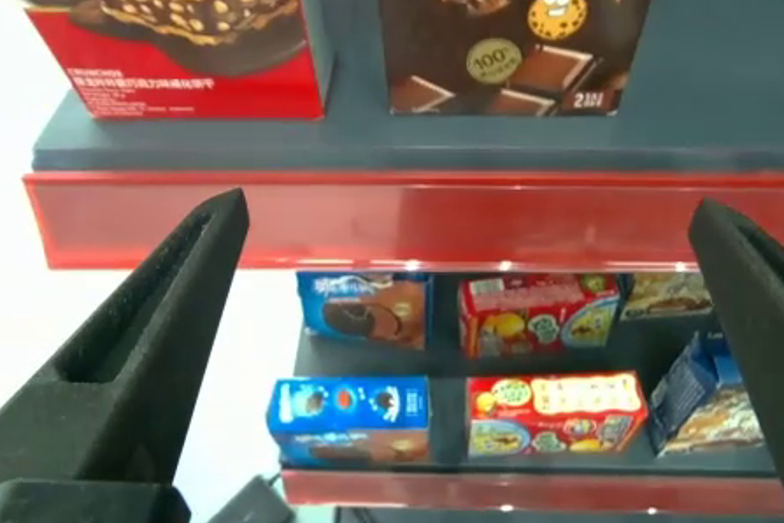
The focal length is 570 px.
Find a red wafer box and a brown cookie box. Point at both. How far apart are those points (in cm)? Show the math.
Red wafer box: at (169, 13), depth ~ 17.5 cm
Brown cookie box: at (520, 13), depth ~ 17.4 cm
Offset in the image plane ~ 10.8 cm
Depth offset = 17.5 - 17.4 = 0.1 cm
Straight-line distance = sqrt(offset in the image plane**2 + depth offset**2) = sqrt(10.8**2 + 0.1**2) = 10.8 cm
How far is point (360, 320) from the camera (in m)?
0.57
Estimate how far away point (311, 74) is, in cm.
19.5
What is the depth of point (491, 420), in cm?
46.3
